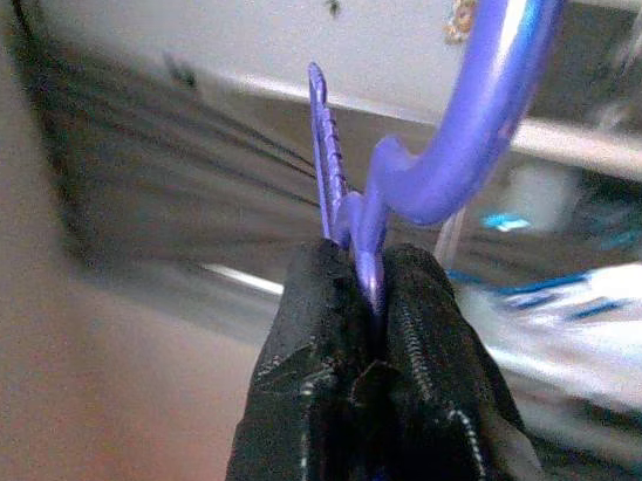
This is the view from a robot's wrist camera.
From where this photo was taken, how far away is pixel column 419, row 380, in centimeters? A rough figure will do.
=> 6 centimeters.
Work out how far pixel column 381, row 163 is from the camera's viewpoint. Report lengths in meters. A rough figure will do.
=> 0.07 meters.
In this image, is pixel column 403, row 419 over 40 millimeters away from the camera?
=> Yep.
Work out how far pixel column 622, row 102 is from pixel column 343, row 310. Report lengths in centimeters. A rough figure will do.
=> 102 centimeters.
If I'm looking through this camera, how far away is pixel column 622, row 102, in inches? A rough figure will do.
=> 34 inches.
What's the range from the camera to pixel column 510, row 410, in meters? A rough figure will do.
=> 0.06 meters.
